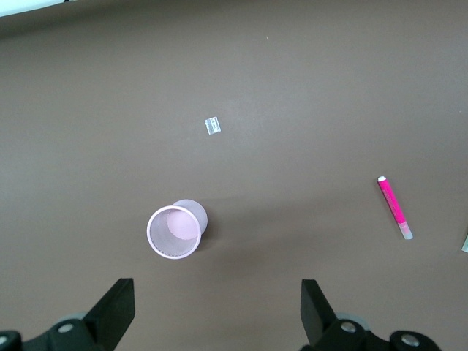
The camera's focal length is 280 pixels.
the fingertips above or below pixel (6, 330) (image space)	above
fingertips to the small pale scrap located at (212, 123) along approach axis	39.0 cm
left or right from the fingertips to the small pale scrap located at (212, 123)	left
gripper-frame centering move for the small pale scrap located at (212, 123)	left by 3.6 cm and up by 13.3 cm
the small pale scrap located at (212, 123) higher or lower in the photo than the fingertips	higher
